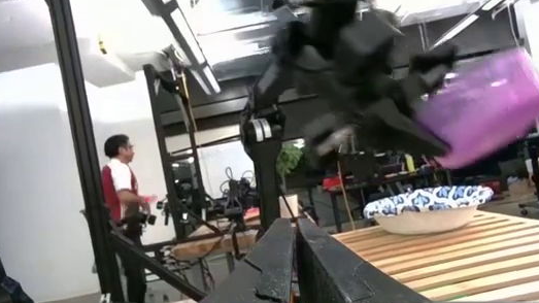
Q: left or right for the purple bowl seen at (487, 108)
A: right
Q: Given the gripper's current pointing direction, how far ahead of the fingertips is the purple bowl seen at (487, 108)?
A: ~17.3 centimetres
